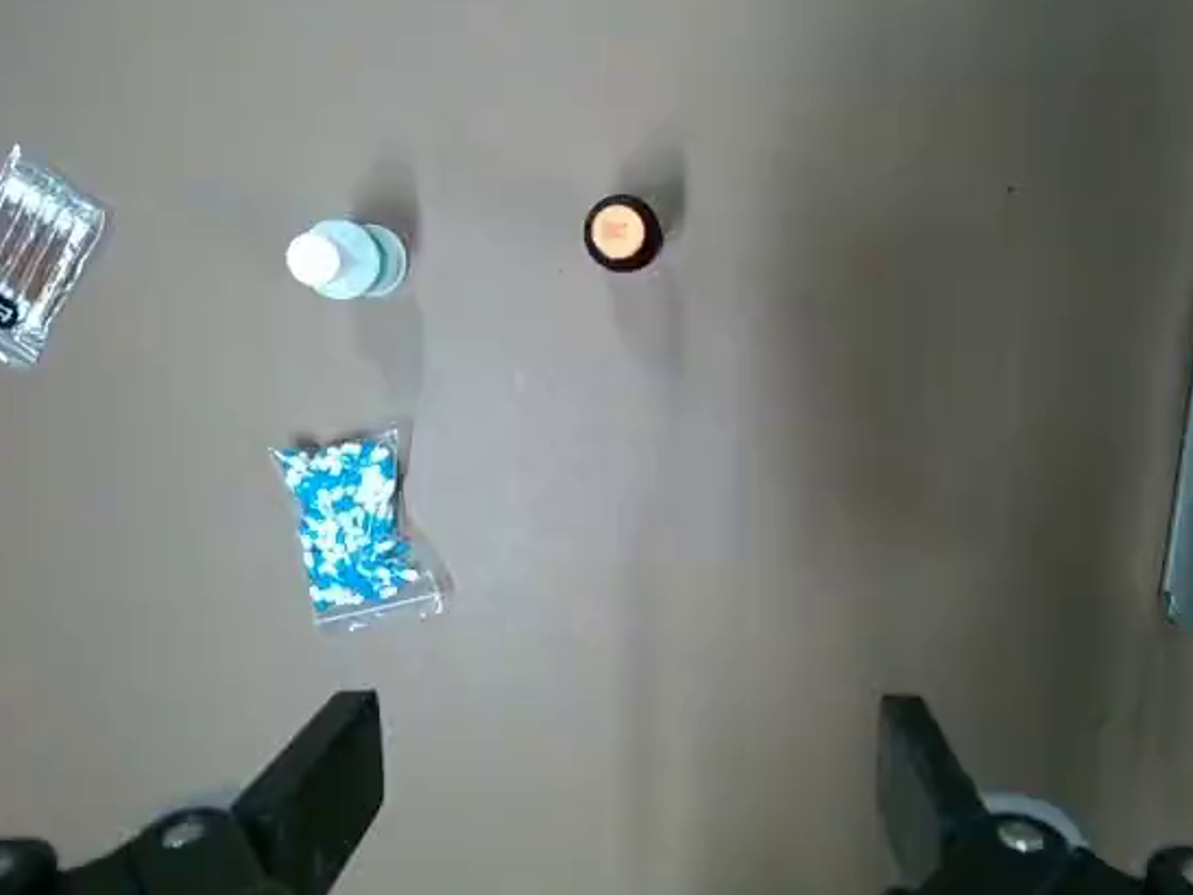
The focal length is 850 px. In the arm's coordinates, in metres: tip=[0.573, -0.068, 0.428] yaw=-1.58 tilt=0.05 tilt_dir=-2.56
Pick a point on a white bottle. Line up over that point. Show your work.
White bottle: at (343, 258)
Going straight down, the gripper lands at: (661, 403)
Error right in the picture ≈ -0.177 m
Error up in the picture ≈ 0.094 m
Picture right, in the arm's axes = (cos(yaw), sin(yaw)) = (cos(-1.58), sin(-1.58)) = (-0.009, -1.000)
Picture up, in the arm's axes = (-sin(yaw), cos(yaw)) = (1.000, -0.009)
Move = error right · picture right + error up · picture up = -0.177 · (-0.009, -1.000) + 0.094 · (1.000, -0.009) = (0.096, 0.176) m
New position = tip + move = (0.573, -0.068) + (0.096, 0.176) = (0.669, 0.108) m
Distance to move = √(0.096² + 0.176²) = 0.200 m
Lined up to begin with (within 0.02 m)? 0.200 ≥ 0.02, so no
